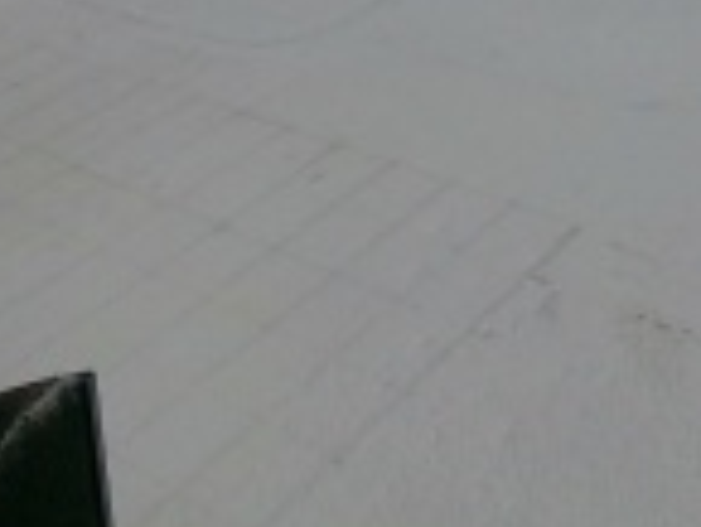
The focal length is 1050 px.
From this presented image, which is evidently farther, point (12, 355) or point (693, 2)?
point (693, 2)

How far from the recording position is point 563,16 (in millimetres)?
362

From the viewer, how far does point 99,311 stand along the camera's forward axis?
25.0cm

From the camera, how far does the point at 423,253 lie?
0.256 m

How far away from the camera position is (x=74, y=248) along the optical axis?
0.895 ft

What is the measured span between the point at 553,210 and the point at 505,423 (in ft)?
0.256

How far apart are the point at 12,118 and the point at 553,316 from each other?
7.44 inches

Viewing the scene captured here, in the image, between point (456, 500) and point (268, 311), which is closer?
point (456, 500)

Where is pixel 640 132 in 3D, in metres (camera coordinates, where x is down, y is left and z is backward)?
(-0.036, -0.081, -0.294)

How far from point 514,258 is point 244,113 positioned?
11.0cm

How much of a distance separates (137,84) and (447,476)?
19.8cm

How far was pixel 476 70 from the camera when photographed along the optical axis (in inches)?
13.15

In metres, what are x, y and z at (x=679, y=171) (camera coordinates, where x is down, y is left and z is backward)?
(-0.024, -0.087, -0.277)

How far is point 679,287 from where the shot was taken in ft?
0.775

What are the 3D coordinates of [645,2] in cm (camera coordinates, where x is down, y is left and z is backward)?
(-8.9, -10.2, -36.6)

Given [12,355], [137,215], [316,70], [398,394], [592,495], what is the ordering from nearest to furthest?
[592,495] → [398,394] → [12,355] → [137,215] → [316,70]

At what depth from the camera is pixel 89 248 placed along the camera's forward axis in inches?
10.72

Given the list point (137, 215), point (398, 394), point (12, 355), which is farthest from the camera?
point (137, 215)

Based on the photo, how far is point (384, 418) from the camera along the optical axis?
0.211 m

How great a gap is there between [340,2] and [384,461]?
9.01 inches

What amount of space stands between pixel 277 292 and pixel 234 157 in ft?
0.222

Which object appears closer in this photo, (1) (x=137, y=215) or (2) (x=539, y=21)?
(1) (x=137, y=215)

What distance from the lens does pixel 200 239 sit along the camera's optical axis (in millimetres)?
270
